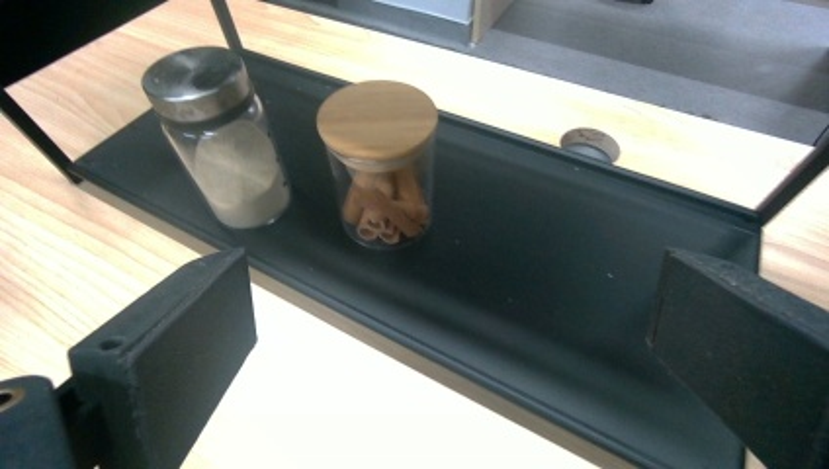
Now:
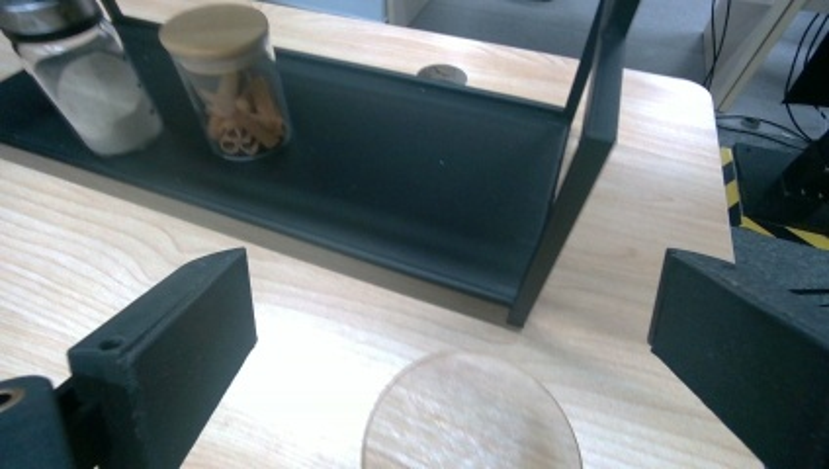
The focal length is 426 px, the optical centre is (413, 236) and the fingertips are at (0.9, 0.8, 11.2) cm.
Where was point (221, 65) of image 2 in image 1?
[385, 166]
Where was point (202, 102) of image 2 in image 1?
[343, 182]
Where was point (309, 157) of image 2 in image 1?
[454, 252]
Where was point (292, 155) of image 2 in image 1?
[433, 247]
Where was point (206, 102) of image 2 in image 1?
[346, 184]
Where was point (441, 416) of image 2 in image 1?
out of view
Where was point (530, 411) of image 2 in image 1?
out of view
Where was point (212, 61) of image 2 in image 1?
[376, 163]
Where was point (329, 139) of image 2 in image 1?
[473, 228]
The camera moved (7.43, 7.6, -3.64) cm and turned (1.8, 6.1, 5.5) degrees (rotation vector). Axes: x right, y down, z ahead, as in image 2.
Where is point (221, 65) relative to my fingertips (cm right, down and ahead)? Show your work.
In image 1: (385, 166)
Lens distortion: small
With the camera's turn undone = (385, 166) rotated by (-1.8, -6.1, -5.5) degrees = (333, 184)
Disparity in y = 184 - 65 = 119 px
Pixels from centre = 184 - 236 = -52 px
Depth = (focal length × move down - pixels from centre × move ahead) / disparity = (426 × 7.6 - (-52) × (-3.64)) / 119 = (3237.6 - 189.28) / 119 = 3048.32 / 119 = 25.6 cm
Right of the camera = (x - centre x) × depth / focal length = (221 - 413) × 25.6 / 426 = -11.5 cm
Down from the camera = (y - centre y) × depth / focal length = (65 - 236) × 25.6 / 426 = -10.3 cm
From the fingertips = (right, down, depth) - fingertips = (-11.5, -10.3, 25.6) - (0.9, 0.8, 11.2) = (-12.4, -11.1, 14.4) cm
If I closed now, would that point be between the fingertips? no
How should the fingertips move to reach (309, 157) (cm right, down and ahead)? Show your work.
In image 1: (454, 252)
Lens distortion: small
With the camera's turn undone = (454, 252) rotated by (-1.8, -6.1, -5.5) degrees = (411, 263)
Disparity in y = 263 - 157 = 106 px
Pixels from centre = 263 - 236 = 27 px
Depth = (focal length × move down - pixels from centre × move ahead) / disparity = (426 × 7.6 - 27 × (-3.64)) / 106 = (3237.6 - (-98.28)) / 106 = 3335.88 / 106 = 31.5 cm
Right of the camera = (x - centre x) × depth / focal length = (309 - 413) × 31.5 / 426 = -7.7 cm
Down from the camera = (y - centre y) × depth / focal length = (157 - 236) × 31.5 / 426 = -5.8 cm
From the fingertips = (right, down, depth) - fingertips = (-7.7, -5.8, 31.5) - (0.9, 0.8, 11.2) = (-8.6, -6.6, 20.3) cm
If I closed now, would that point be between the fingertips? no
